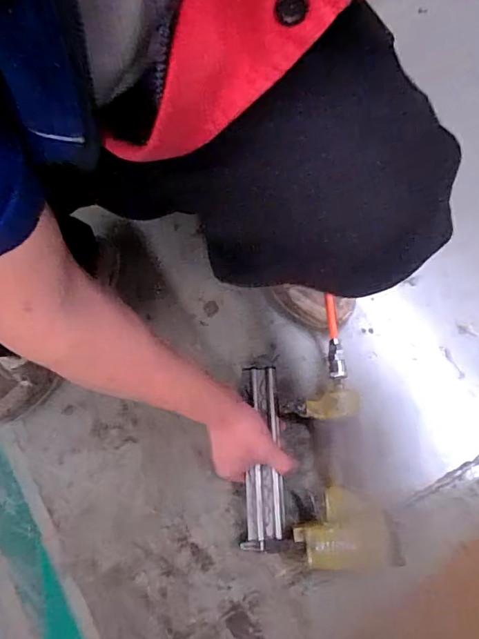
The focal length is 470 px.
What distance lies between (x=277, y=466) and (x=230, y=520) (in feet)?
0.316

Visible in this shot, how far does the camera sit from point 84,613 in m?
0.540

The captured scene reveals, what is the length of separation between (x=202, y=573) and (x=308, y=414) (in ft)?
0.730

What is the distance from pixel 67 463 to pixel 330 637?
1.208ft

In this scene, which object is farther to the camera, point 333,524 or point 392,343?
point 392,343

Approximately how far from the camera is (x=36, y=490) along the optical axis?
586 mm

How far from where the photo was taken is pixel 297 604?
53.8 cm

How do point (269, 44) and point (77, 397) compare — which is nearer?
point (269, 44)

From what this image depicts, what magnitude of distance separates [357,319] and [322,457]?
7.57 inches

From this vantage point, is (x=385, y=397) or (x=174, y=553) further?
(x=385, y=397)

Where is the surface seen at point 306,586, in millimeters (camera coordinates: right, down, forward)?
(77, 307, 542)

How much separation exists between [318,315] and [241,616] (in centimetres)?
36.7

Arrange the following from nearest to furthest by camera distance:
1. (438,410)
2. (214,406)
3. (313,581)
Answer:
1. (214,406)
2. (313,581)
3. (438,410)

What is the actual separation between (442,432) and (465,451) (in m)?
0.034

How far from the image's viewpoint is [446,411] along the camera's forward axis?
2.007 ft

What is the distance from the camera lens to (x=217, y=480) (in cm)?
58.4

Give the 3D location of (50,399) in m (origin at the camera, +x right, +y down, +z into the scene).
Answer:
(-0.247, 0.104, 0.614)

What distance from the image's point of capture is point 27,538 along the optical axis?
1.868ft

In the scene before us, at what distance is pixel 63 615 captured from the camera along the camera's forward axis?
0.543 m

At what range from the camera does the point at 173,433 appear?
23.99 inches

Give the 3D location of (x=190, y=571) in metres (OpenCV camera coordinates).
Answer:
(-0.057, 0.294, 0.552)

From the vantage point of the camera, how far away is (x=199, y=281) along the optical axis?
68.3 cm

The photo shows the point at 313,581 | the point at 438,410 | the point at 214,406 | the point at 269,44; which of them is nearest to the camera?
the point at 269,44
